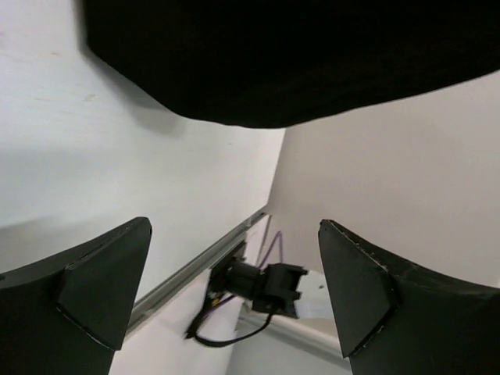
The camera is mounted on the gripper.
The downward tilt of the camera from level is 14°.
